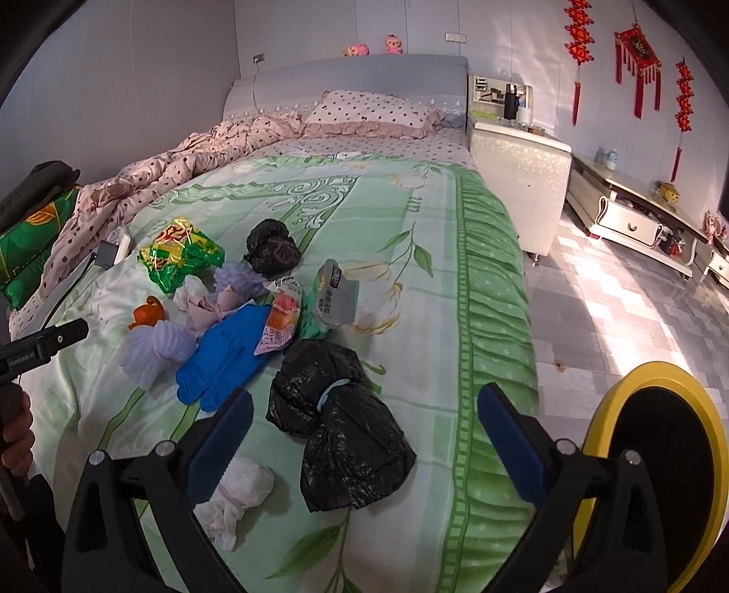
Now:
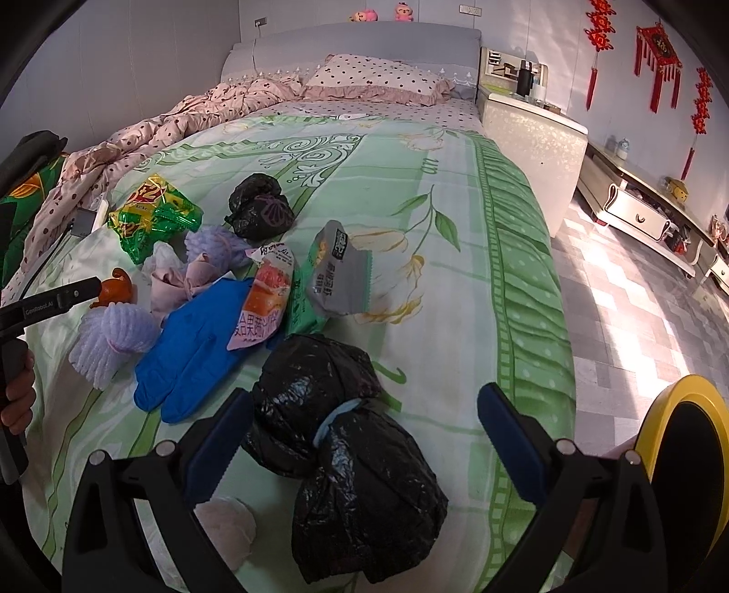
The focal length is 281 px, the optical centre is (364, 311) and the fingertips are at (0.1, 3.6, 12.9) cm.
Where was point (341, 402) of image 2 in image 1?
[335, 380]
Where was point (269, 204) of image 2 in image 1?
[280, 245]
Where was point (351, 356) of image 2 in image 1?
[344, 353]
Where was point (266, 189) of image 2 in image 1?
[277, 232]
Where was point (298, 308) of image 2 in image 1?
[306, 324]
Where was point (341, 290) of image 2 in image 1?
[337, 309]
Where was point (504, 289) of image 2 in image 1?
[468, 304]
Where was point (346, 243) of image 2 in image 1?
[340, 276]
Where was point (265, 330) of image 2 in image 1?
[283, 340]
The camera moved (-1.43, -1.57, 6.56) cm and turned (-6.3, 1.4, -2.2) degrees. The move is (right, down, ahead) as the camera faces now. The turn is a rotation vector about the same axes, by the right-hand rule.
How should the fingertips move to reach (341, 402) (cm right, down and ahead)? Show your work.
In image 1: (335, 380)
Lens distortion: small
With the camera's turn undone = (335, 380) rotated by (6.3, -1.4, 2.2) degrees = (327, 347)
Parallax in y = 347 - 402 = -55 px
Pixels from centre = 347 - 311 = 36 px
Depth = (focal length · move down - pixels from centre · move ahead) / parallax = (281 · (-1.57) - 36 · 6.56) / (-55) = (-441.17 - 236.16) / (-55) = -677.33 / (-55) = 12.3 cm
Right of the camera ≈ -1.0 cm
Down from the camera ≈ 4.2 cm
From the fingertips = (right, down, depth) - fingertips = (-1.0, 4.2, 12.3) - (0.1, 3.6, 12.9) = (-1.1, 0.6, -0.6) cm
Between the fingers? yes
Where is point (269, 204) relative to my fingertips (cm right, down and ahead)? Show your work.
In image 1: (280, 245)
Lens distortion: small
With the camera's turn undone = (280, 245) rotated by (6.3, -1.4, 2.2) degrees = (273, 207)
Parallax in x = 273 - 269 = 4 px, too small to triangulate
Estimated depth ≈ 26.1 cm
Right of the camera ≈ -9.7 cm
Down from the camera ≈ -11.0 cm
From the fingertips = (right, down, depth) - fingertips = (-9.7, -11.0, 26.1) - (0.1, 3.6, 12.9) = (-9.8, -14.6, 13.2) cm
Between the fingers? no
